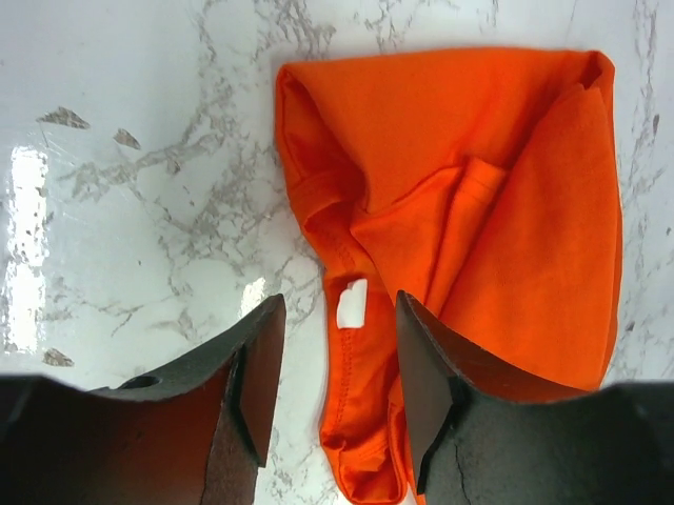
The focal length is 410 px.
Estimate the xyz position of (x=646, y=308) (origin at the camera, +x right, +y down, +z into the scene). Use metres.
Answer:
(0.258, 0.046, 0.348)

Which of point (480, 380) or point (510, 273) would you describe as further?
point (510, 273)

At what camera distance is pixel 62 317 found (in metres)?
0.158

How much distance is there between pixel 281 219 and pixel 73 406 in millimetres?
151

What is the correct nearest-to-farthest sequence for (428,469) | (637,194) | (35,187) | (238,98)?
1. (428,469)
2. (35,187)
3. (238,98)
4. (637,194)

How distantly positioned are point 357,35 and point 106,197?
125mm

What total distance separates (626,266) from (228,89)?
0.318 m

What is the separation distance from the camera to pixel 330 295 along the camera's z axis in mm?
204

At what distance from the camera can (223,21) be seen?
0.158 metres

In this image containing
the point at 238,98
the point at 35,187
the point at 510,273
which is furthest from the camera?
the point at 510,273

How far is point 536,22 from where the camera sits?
0.736ft

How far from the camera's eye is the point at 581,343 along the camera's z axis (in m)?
0.212

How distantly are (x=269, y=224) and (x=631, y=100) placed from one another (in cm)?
26.1

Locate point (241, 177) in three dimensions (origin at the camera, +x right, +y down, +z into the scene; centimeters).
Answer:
(-4.3, -3.3, 17.5)

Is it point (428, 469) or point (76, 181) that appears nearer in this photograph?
point (428, 469)

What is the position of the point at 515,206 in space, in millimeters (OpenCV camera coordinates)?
(87, -24, 207)

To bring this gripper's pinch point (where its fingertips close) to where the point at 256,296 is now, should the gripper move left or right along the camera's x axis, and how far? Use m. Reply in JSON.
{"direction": "left", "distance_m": 0.038}

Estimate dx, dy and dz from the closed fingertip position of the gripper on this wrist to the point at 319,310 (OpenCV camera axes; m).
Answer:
(-0.010, 0.010, 0.058)

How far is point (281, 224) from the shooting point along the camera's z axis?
188 millimetres

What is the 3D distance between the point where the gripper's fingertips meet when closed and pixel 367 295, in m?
0.063

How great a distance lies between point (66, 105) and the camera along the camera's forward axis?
0.470 ft

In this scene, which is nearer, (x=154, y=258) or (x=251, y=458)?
(x=251, y=458)

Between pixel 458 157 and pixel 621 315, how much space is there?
0.234m

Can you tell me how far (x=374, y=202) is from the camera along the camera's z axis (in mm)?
171

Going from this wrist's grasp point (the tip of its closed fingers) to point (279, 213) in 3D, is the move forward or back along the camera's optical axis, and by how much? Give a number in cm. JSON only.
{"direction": "forward", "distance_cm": 3.7}

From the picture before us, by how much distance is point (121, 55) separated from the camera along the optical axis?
14.7cm
